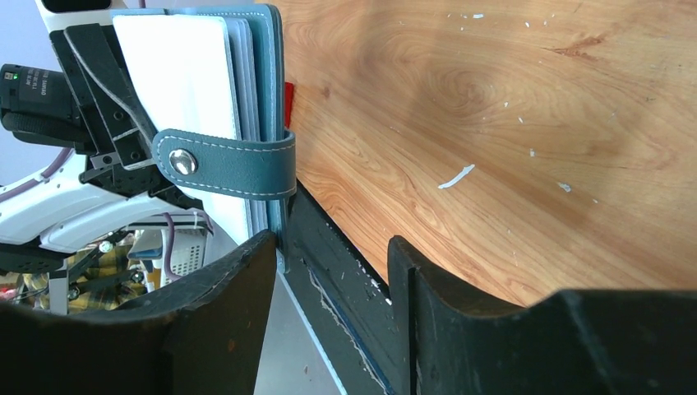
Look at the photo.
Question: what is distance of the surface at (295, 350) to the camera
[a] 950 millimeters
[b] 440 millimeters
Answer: b

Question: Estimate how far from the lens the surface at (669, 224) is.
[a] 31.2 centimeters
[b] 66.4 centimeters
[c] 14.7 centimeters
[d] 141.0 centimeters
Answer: c

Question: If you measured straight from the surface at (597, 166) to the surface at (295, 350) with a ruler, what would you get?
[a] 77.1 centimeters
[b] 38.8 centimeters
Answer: b

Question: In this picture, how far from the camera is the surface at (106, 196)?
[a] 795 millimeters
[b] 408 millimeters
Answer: b

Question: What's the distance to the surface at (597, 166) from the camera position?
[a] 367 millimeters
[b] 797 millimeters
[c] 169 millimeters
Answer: c

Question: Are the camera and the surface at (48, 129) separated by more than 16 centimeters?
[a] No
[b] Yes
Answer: b

